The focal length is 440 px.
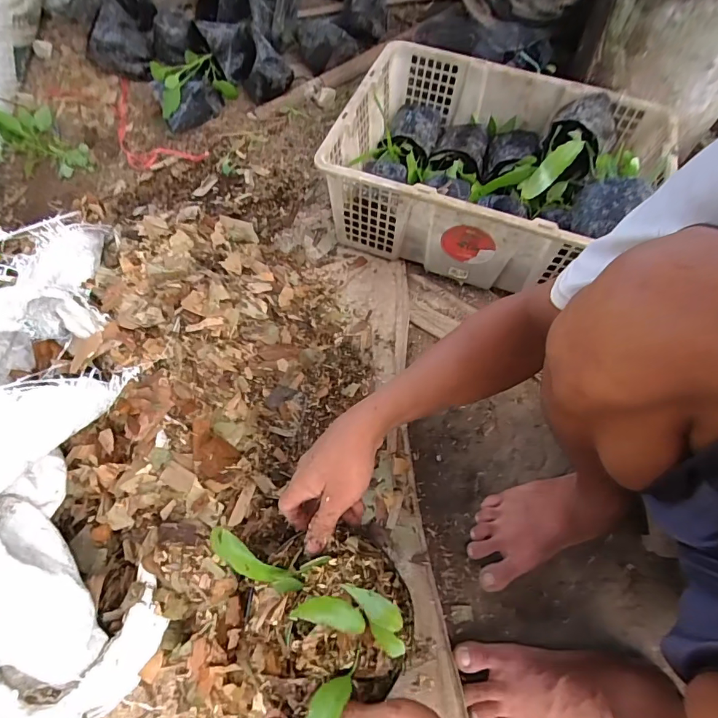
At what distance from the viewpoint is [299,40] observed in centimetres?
89.9

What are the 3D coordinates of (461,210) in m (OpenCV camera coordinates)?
(0.132, -0.192, 0.566)

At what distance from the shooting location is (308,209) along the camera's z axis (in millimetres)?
770

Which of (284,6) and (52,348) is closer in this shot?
(52,348)

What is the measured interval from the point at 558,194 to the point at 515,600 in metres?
0.573

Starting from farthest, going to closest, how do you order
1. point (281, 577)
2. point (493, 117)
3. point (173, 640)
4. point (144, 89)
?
point (144, 89), point (493, 117), point (173, 640), point (281, 577)

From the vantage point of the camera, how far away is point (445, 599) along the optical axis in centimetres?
53.0

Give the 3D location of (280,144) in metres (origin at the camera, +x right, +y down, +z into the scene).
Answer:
(-0.150, -0.406, 0.830)

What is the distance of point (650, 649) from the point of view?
502 mm

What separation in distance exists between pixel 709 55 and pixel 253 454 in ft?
2.692

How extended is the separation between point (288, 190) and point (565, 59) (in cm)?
58.2

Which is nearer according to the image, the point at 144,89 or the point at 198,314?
the point at 198,314

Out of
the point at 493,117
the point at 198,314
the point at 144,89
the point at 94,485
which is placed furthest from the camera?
the point at 144,89

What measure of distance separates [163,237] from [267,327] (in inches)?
8.17

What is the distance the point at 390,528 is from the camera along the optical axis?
0.556 m

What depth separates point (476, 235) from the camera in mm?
600

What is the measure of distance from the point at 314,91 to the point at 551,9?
0.439m

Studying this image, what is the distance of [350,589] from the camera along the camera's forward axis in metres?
0.388

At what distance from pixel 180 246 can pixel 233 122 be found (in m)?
0.355

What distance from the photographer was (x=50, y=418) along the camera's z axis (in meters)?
0.424

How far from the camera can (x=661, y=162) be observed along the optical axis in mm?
607

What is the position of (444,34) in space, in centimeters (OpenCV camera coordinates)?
(16.7, -63.0, 85.1)

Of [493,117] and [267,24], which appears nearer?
[493,117]
